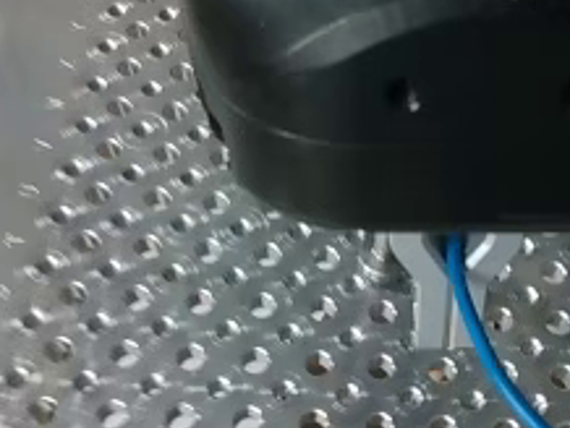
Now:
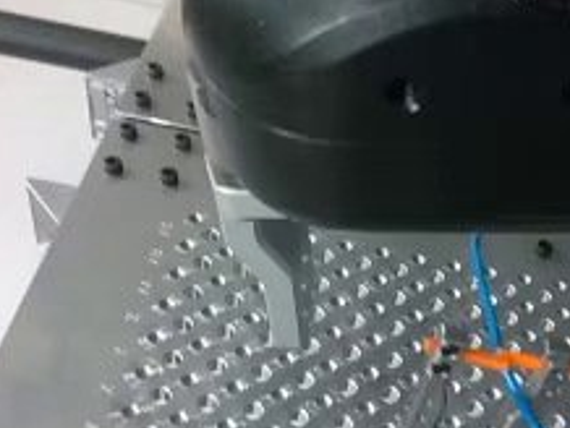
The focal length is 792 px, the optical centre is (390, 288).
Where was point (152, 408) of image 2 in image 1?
[120, 80]
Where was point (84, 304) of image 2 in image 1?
out of view
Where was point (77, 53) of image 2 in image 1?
out of view
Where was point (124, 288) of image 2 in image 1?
out of view
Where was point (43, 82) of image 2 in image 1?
out of view
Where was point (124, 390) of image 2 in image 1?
[86, 64]
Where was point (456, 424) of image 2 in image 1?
hidden
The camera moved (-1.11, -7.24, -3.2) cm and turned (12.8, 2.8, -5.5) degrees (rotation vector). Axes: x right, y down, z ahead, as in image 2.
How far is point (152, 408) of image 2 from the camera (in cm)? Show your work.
Same point in image 1: (120, 80)
Lens distortion: small
Corrected for the turn = (120, 80) rotated by (-12.8, -2.8, 5.5) degrees = (99, 233)
Disparity in y = 233 - 408 = -175 px
Pixels from centre = 233 - 288 = -55 px
Depth = (focal length * move down - pixels from centre * move ahead) / disparity = (792 * (-7.24) - (-55) * (-3.2)) / (-175) = (-5734.08 - 176) / (-175) = -5910.08 / (-175) = 33.8 cm
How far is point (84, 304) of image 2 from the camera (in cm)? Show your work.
Same point in image 1: out of view, so can't triangulate
Estimated depth: about 36.9 cm
